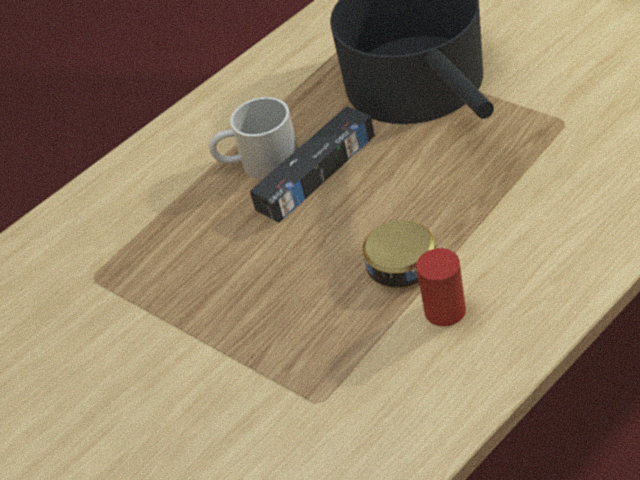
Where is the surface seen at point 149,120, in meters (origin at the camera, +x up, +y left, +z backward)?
(0.286, 0.408, -2.765)

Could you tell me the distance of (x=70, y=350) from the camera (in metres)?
1.374

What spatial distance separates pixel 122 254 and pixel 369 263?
1.100ft

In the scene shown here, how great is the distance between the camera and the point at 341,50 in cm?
152.4

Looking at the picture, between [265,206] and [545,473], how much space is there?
30.11 inches

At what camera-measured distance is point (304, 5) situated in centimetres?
299.1

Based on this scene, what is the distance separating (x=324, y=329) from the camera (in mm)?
1326

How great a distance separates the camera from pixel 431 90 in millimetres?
1513

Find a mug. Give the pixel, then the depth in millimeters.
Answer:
[263, 146], 1483 millimeters

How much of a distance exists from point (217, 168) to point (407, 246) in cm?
33.6

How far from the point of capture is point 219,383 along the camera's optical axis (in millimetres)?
1299

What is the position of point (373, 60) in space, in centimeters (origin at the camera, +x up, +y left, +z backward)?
(23.1, -6.9, -148.6)

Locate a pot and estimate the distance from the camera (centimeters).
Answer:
[411, 75], 149.0 centimeters

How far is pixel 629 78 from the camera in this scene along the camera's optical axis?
5.056 feet

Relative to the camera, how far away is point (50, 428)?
51.04 inches

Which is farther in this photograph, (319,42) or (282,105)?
(319,42)

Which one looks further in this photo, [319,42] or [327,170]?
[319,42]

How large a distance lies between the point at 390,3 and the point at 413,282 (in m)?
0.487

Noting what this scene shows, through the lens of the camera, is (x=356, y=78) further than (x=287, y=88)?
No
